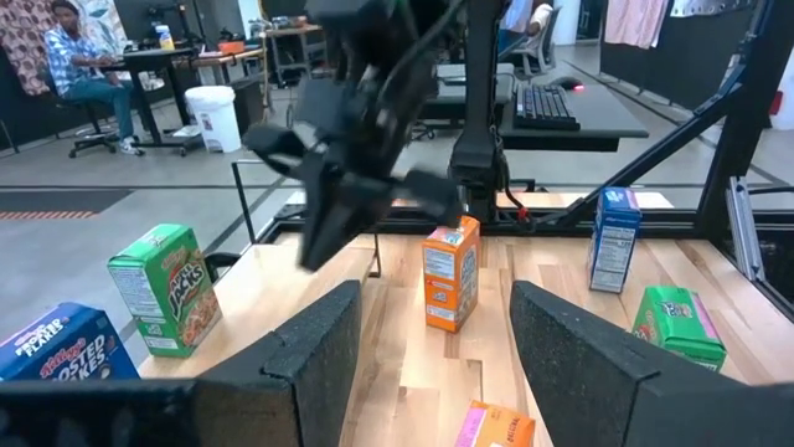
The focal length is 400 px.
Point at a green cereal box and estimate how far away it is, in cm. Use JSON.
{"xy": [158, 268], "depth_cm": 37.8}
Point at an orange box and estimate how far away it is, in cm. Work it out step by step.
Location: (498, 426)
Opposite edges: (464, 424), (535, 424)
Size in the image = 535 - 464 = 71 px
Physical size ≈ 4.8 cm
Distance from the camera = focal length * physical size / size in the image = 400 * 4.8 / 71 = 27.0 cm
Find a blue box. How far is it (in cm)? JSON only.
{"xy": [67, 348], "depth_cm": 28.0}
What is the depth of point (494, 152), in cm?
61.5
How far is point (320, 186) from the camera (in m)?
0.309
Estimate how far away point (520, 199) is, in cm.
78.5
